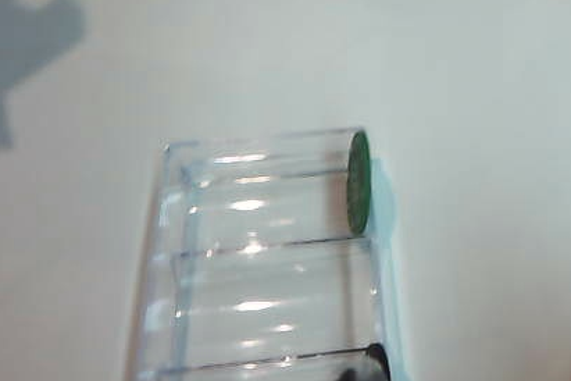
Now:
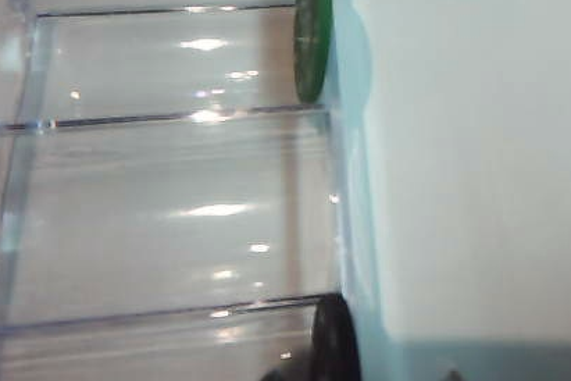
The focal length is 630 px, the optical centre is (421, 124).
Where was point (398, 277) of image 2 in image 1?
[411, 340]
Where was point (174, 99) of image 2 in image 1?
[275, 235]
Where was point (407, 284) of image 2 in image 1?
[417, 344]
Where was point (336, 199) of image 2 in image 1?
[375, 292]
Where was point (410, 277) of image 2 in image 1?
[419, 340]
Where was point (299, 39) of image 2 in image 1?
[350, 196]
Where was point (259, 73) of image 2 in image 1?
[325, 216]
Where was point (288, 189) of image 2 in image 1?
[344, 287]
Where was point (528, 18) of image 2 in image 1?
[494, 176]
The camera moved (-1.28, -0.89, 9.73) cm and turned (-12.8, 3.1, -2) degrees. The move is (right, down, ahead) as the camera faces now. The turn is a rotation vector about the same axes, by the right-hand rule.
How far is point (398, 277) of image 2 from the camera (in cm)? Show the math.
In image 1: (411, 340)
Lens distortion: small
Without the rotation = (411, 340) rotated by (12.8, -3.1, 2) degrees = (373, 191)
Shift in y = 191 - 277 = -86 px
Pixels from centre = 191 - 124 = 67 px
Depth = (focal length * move down - pixels from centre * move ahead) / shift = (630 * (-0.89) - 67 * 9.73) / (-86) = (-560.7 - 651.91) / (-86) = -1212.61 / (-86) = 14.1 cm
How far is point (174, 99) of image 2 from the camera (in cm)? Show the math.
In image 1: (275, 235)
Lens distortion: small
Without the rotation = (275, 235) rotated by (12.8, -3.1, 2) degrees = (239, 88)
Shift in x = 239 - 174 = 65 px
Pixels from centre = 239 - 421 = -182 px
Depth = (focal length * move right - pixels from centre * move ahead) / shift = (630 * (-1.28) - (-182) * 9.73) / 65 = (-806.4 - (-1770.86)) / 65 = 964.46 / 65 = 14.8 cm
